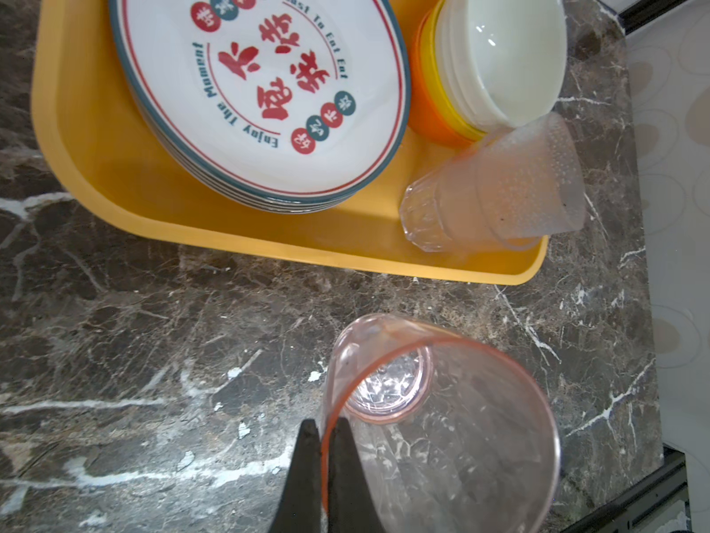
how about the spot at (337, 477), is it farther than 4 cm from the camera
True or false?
True

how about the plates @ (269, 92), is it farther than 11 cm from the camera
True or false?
True

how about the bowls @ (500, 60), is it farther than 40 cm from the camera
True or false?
False

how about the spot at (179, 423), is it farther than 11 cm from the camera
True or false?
True

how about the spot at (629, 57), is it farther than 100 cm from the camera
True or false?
False

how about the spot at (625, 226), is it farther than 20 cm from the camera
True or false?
True

